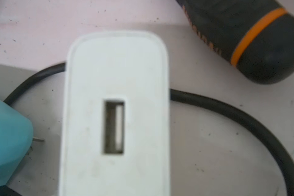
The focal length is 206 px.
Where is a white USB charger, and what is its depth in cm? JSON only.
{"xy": [115, 130], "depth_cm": 5.2}
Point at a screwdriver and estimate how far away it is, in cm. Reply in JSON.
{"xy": [229, 12], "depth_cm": 10.5}
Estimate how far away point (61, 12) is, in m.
0.197
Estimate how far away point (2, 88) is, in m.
0.217
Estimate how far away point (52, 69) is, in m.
0.187
